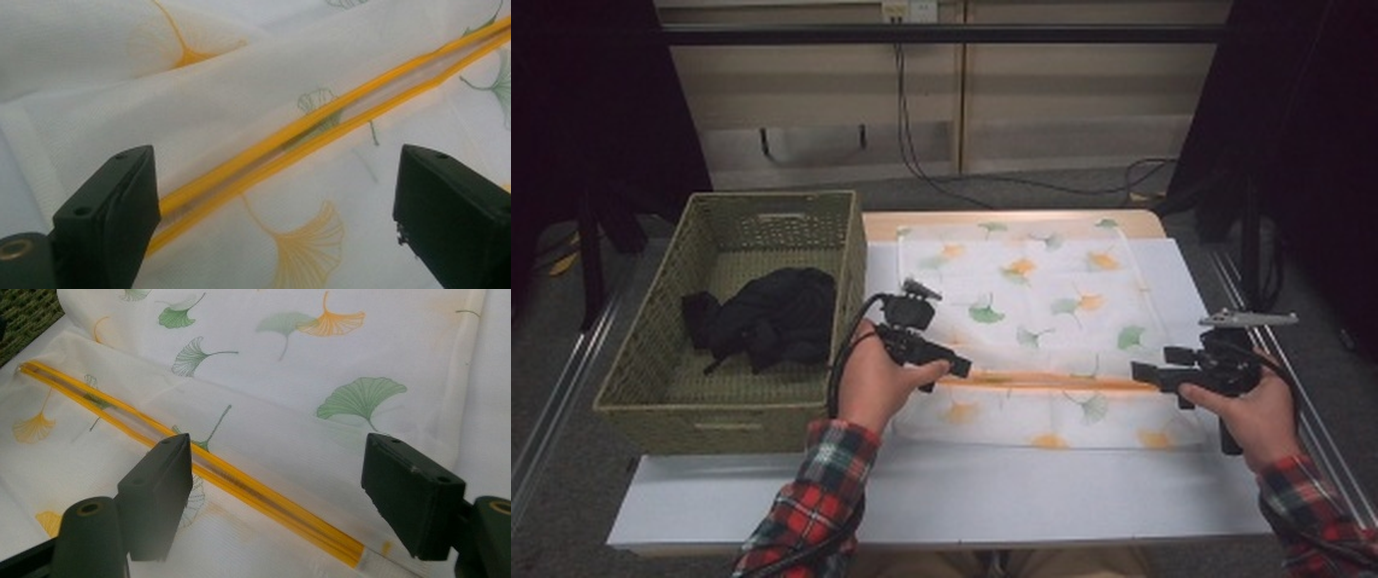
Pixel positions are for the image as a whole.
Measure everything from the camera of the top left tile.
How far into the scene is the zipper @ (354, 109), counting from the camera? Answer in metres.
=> 0.195 meters
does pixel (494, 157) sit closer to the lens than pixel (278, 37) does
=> no
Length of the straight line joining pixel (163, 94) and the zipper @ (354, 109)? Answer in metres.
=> 0.101 meters
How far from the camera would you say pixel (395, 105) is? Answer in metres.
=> 0.205 meters
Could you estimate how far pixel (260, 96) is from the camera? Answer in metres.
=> 0.176 meters
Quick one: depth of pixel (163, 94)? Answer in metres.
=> 0.156 meters
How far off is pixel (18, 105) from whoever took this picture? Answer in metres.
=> 0.142 meters
